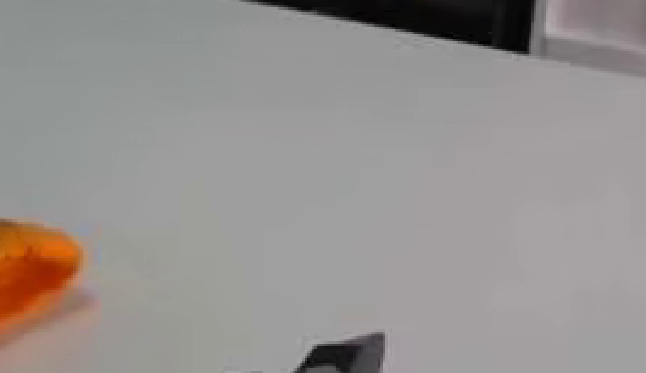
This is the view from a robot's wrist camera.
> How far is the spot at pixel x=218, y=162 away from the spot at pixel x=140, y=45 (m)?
Looks like 0.189 m.
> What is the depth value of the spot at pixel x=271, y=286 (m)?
It's roughly 0.410 m from the lens.
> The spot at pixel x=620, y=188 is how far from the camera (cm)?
Close to 47.4 cm.
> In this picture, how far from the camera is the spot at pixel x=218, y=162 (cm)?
Approximately 50.8 cm.
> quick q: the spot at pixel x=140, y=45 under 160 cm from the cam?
Yep.
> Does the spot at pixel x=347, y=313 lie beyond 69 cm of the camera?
Nope.
